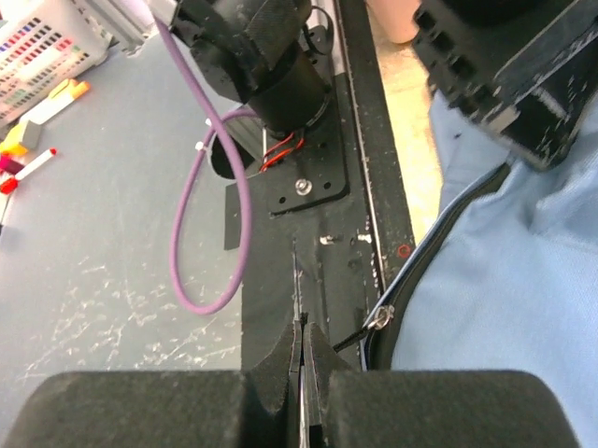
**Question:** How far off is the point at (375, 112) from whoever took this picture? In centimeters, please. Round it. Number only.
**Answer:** 34

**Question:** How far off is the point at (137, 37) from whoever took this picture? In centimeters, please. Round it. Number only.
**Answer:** 59

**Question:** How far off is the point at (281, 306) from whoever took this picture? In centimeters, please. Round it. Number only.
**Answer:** 30

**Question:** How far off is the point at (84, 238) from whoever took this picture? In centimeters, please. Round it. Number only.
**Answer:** 46

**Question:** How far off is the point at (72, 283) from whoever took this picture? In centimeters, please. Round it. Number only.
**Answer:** 43

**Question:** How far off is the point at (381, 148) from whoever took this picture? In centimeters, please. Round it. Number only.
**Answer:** 32

